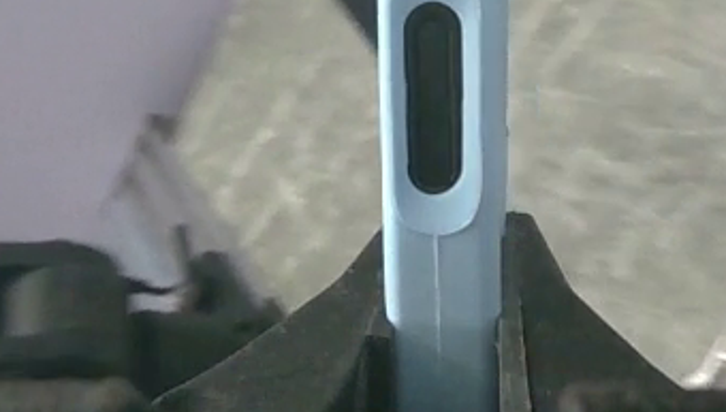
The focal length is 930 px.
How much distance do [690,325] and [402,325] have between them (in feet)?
0.810

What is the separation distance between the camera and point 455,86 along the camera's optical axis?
0.288ft

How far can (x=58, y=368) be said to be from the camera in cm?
44.3

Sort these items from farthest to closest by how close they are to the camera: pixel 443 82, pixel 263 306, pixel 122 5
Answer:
1. pixel 122 5
2. pixel 263 306
3. pixel 443 82

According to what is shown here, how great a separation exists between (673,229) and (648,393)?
1.021 ft

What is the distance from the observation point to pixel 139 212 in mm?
742

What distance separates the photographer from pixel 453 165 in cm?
9.0

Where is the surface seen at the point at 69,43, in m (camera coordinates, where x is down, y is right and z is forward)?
(-0.122, -0.215, 0.718)

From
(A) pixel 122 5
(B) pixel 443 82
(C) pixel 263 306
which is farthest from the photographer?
(A) pixel 122 5

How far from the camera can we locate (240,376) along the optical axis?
85 mm

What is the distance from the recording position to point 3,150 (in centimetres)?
73.5

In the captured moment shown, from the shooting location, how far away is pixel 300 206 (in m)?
0.553

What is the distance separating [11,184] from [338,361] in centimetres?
71.1

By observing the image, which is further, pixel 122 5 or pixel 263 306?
pixel 122 5

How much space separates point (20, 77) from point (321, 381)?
68.6cm

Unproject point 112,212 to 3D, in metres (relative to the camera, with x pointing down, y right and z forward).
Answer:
(0.003, -0.198, 0.786)

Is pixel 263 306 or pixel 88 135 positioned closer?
pixel 263 306

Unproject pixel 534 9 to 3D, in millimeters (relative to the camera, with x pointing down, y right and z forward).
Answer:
(-91, 80, 418)

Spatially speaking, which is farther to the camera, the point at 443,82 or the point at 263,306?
the point at 263,306

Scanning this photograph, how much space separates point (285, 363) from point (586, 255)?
28.8 cm

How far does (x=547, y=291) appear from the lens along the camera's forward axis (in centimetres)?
10.5

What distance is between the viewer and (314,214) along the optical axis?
0.538m

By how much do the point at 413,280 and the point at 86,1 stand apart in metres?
0.668
